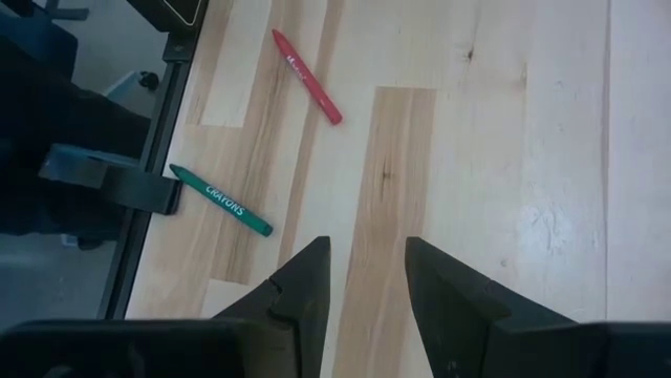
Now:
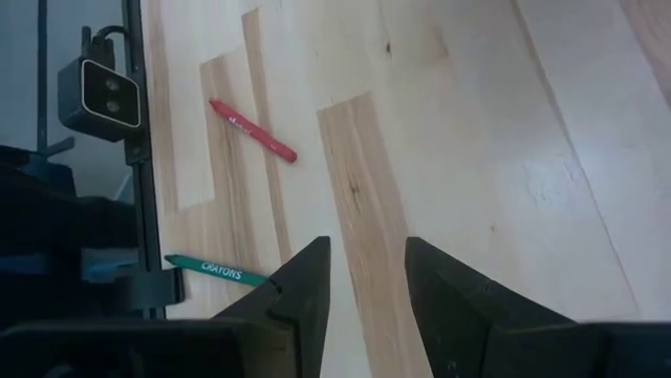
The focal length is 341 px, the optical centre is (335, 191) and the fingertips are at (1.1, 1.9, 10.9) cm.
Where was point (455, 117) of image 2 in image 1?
[508, 145]
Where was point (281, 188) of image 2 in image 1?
[313, 144]
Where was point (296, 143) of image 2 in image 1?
[345, 108]
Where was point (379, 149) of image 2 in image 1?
[423, 146]
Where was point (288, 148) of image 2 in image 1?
[336, 110]
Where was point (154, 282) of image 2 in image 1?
[149, 186]
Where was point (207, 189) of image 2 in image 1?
[237, 115]
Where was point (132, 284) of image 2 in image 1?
[125, 176]
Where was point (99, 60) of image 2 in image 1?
out of view
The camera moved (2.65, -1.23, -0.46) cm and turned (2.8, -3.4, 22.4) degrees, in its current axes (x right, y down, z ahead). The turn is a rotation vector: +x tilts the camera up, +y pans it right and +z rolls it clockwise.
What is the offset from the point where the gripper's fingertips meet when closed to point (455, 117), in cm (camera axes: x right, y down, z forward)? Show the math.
Same point in image 1: (508, 145)
Lens distortion: small
With the camera's turn undone = (508, 145) rotated by (-2.8, 3.4, -22.4) degrees = (503, 93)
Parallax in x = 503 - 455 = 48 px
Pixels from centre = 503 - 335 = 168 px
Depth = (focal length * move right - pixels from centre * move ahead) / parallax = (341 * 2.65 - 168 * (-0.46)) / 48 = (903.65 - (-77.28)) / 48 = 980.93 / 48 = 20.4 cm
Right of the camera = (x - centre x) * depth / focal length = (455 - 335) * 20.4 / 341 = 7.2 cm
Down from the camera = (y - centre y) * depth / focal length = (117 - 191) * 20.4 / 341 = -4.4 cm
From the fingertips = (right, down, depth) - fingertips = (7.2, -4.4, 20.4) - (1.1, 1.9, 10.9) = (6.1, -6.3, 9.5) cm
Is that point where the fingertips would close? no
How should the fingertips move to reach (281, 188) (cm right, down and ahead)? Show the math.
Same point in image 1: (313, 144)
Lens distortion: small
With the camera's turn undone = (313, 144) rotated by (-2.8, 3.4, -22.4) degrees = (320, 169)
Parallax in x = 320 - 281 = 39 px
Pixels from centre = 320 - 335 = -15 px
Depth = (focal length * move right - pixels from centre * move ahead) / parallax = (341 * 2.65 - (-15) * (-0.46)) / 39 = (903.65 - 6.9) / 39 = 896.75 / 39 = 23.0 cm
Right of the camera = (x - centre x) * depth / focal length = (281 - 335) * 23.0 / 341 = -3.6 cm
Down from the camera = (y - centre y) * depth / focal length = (188 - 191) * 23.0 / 341 = -0.2 cm
From the fingertips = (right, down, depth) - fingertips = (-3.6, -0.2, 23.0) - (1.1, 1.9, 10.9) = (-4.7, -2.1, 12.1) cm
Is that point where the fingertips would close? no
